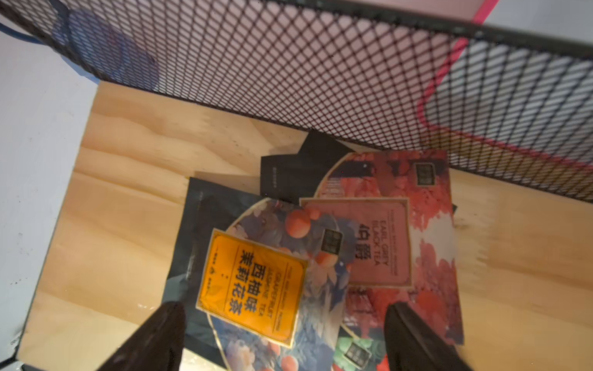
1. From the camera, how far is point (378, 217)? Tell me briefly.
Close to 4.7 in.
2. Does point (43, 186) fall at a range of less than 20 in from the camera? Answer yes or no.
yes
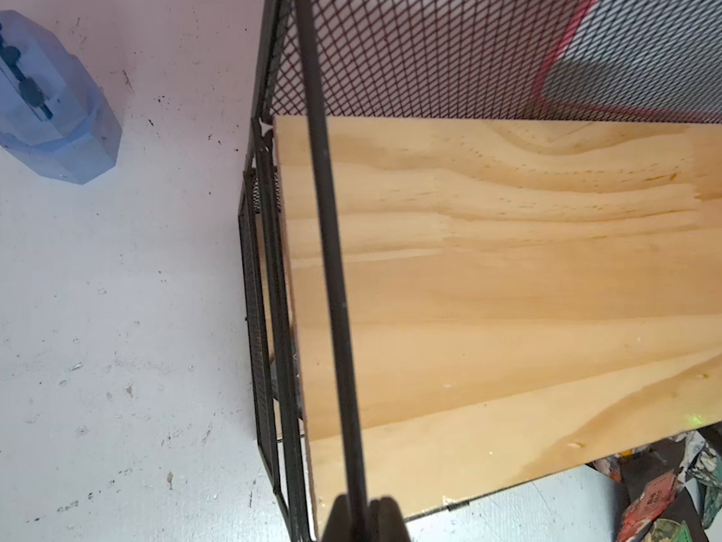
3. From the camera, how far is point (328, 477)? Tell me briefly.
Close to 6.4 in.
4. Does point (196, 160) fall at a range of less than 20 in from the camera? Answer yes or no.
yes
